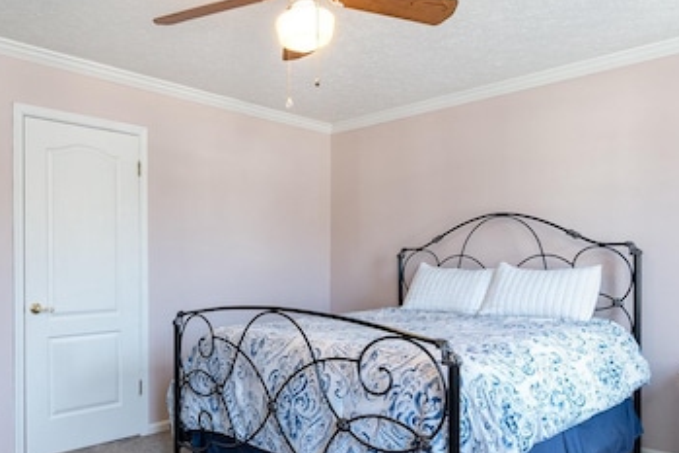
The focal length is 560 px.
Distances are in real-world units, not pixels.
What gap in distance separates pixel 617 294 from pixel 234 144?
9.00ft

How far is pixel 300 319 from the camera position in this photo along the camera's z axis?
10.2 feet

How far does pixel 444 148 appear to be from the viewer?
440 centimetres

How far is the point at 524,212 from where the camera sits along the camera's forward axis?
402 cm

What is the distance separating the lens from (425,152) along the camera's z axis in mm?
4507

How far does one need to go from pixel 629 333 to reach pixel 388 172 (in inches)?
81.1

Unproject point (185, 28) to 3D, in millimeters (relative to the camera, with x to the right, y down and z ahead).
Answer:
(-819, -1032, 2953)

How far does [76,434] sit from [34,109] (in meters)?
1.97

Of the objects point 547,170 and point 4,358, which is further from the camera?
point 547,170

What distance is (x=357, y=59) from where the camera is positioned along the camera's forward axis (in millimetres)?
3537

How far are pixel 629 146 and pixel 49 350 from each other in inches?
143

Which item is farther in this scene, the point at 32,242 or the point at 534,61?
the point at 534,61

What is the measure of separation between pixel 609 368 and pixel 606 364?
0.12 feet

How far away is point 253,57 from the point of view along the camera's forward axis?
3418mm

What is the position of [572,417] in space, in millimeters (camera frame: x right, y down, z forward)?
(924, 781, 2395)

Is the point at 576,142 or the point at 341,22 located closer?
the point at 341,22

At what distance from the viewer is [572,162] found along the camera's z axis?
3.85 m

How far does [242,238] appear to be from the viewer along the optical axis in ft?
14.2

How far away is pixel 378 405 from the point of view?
6.54ft

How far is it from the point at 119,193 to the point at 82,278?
1.99 feet

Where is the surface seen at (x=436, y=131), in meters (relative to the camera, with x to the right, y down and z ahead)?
(0.69, -0.70, 4.45)
